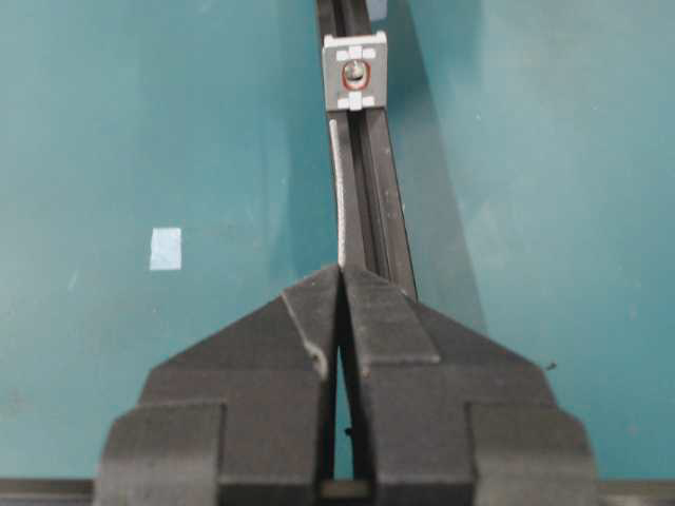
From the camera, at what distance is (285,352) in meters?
0.102

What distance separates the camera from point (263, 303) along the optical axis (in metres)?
0.231

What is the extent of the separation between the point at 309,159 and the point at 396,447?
196mm

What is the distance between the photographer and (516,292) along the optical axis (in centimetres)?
23.4

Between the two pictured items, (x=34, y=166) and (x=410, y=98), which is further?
(x=410, y=98)

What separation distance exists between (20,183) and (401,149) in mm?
146

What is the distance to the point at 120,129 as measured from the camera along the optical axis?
0.274 metres

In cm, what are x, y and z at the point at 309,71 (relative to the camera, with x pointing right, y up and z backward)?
(-1.0, 8.2, -29.4)

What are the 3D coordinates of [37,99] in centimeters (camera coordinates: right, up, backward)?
(-12.2, 6.8, -28.3)

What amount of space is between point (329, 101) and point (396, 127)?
0.059 m

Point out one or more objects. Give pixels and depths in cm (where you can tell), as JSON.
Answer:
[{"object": "black rail", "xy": [385, 211], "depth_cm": 20.5}, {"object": "wire", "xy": [340, 190]}]

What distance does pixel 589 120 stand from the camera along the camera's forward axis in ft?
0.919

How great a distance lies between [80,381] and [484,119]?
0.183 metres

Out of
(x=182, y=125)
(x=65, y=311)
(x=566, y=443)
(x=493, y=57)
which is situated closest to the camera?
(x=566, y=443)

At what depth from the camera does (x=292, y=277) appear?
23.6 cm

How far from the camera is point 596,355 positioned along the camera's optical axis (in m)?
0.221

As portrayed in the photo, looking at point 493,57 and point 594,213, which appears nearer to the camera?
point 594,213

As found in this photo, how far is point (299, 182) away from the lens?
0.852 ft
